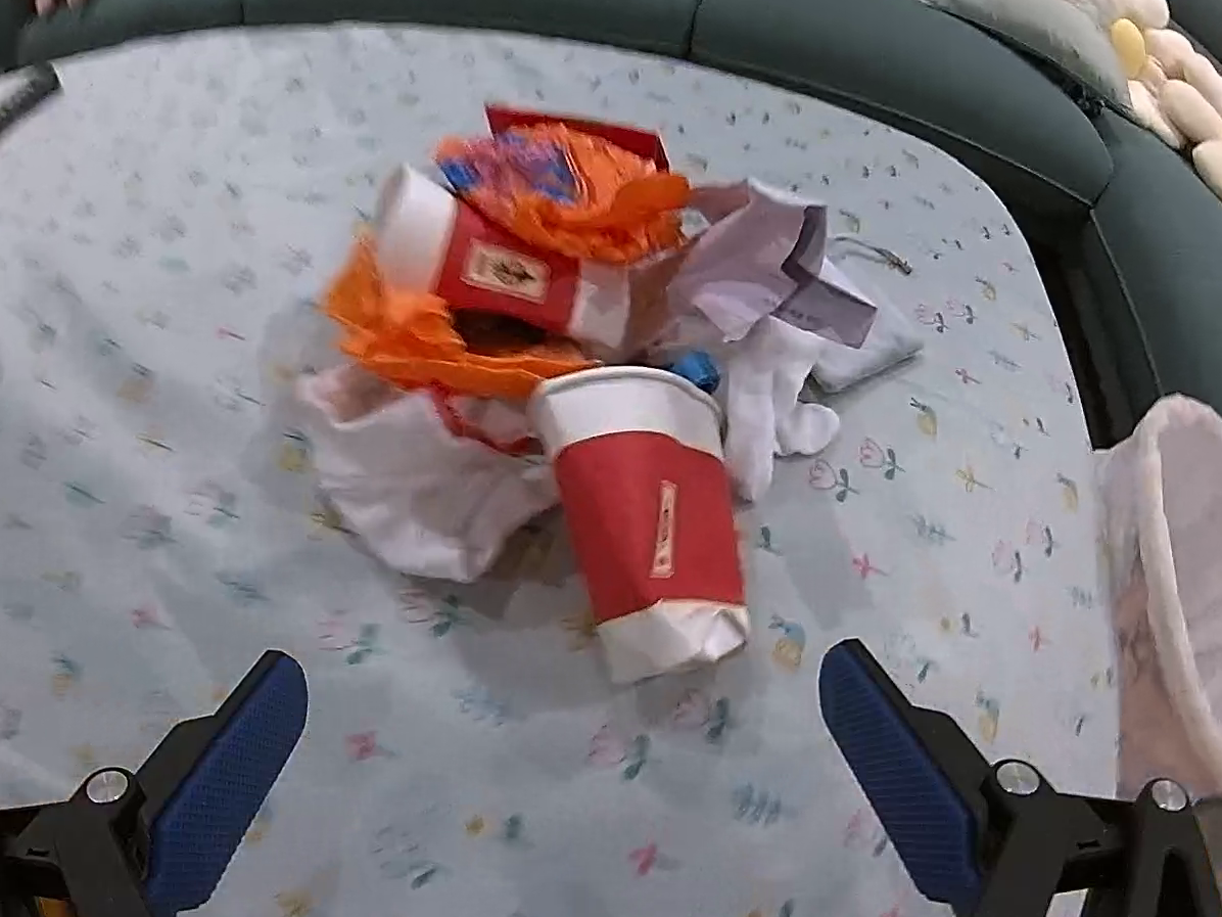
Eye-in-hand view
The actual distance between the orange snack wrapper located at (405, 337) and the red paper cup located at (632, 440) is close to 7.8 centimeters.
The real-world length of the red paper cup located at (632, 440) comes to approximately 8.9 centimeters.
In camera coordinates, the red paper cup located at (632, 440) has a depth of 17.8 centimeters.
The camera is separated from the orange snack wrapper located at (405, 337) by 19.2 centimeters.
